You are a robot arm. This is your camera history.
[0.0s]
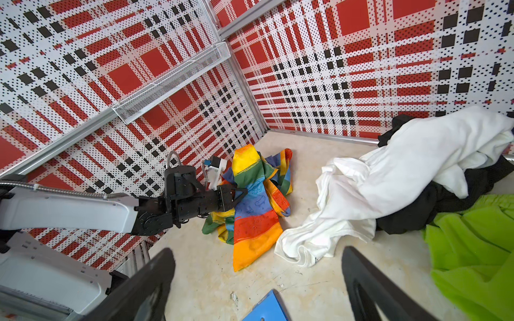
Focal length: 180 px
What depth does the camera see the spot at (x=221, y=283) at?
Approximately 45.7 cm
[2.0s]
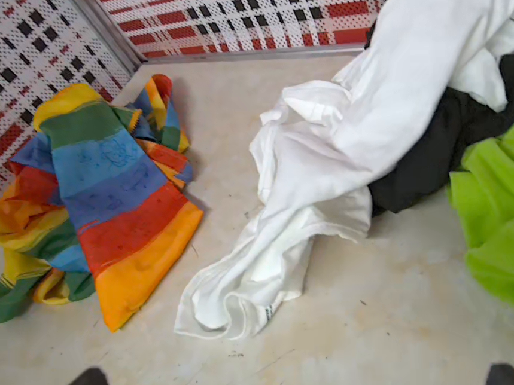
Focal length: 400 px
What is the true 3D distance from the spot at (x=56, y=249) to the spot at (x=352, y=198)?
Approximately 38.4 cm
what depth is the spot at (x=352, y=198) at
Approximately 36.3 cm
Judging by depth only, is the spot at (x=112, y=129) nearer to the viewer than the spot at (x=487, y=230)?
Nope
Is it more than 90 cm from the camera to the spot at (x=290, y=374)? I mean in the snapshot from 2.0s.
Nope
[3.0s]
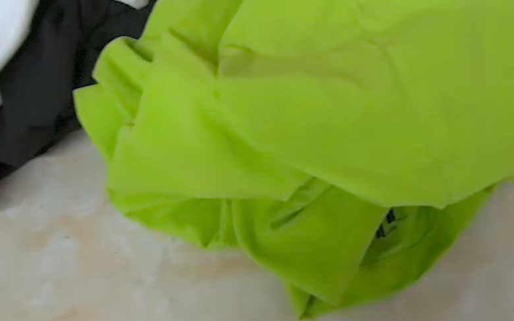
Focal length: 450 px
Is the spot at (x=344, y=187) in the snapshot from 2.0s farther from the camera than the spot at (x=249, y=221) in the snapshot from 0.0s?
Nope
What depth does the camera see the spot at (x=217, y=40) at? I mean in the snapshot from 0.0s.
Approximately 76.7 cm
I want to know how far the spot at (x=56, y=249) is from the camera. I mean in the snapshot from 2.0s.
Approximately 53.9 cm
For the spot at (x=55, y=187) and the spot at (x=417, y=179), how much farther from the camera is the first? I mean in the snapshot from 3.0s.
Approximately 15.2 cm
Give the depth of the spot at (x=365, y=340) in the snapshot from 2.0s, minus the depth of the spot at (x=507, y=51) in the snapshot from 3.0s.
15.2 cm
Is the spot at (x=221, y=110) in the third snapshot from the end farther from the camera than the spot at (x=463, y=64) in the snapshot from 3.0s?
Yep
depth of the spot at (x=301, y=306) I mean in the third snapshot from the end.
Approximately 35.1 cm
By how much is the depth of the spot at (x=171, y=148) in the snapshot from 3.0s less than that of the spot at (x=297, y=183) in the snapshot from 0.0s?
37.9 cm
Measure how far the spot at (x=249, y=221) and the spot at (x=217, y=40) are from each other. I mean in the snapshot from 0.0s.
Approximately 70.7 cm
